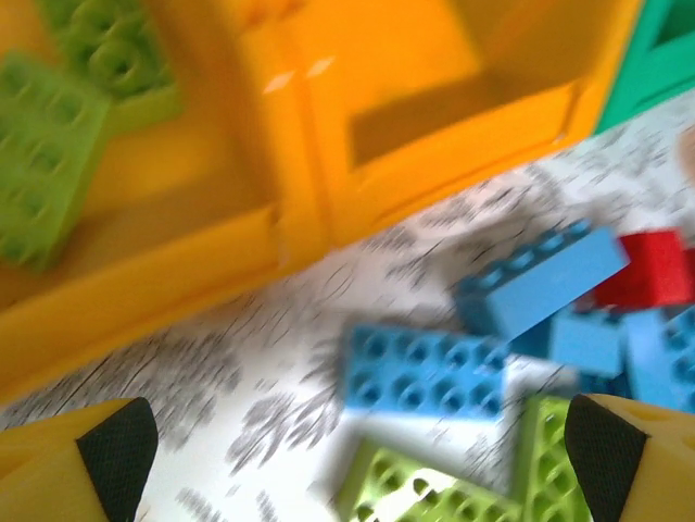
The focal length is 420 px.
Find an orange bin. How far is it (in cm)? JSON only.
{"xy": [153, 287], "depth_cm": 12.3}
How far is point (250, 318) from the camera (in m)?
0.17
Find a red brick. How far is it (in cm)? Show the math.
Position in the image: (652, 271)
Edge pixels: (632, 234), (645, 308)
Apparent size = sqrt((645 - 632)^2 + (308 - 234)^2) = 75 px
Actual size: about 3.2 cm
Depth = focal length * actual size / apparent size = 420 * 3.2 / 75 = 17.9 cm
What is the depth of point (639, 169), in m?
0.22
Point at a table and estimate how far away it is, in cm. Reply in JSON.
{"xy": [218, 371], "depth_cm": 16.0}
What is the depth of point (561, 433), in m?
0.18
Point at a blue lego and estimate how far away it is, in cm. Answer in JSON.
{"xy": [429, 371], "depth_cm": 15.8}
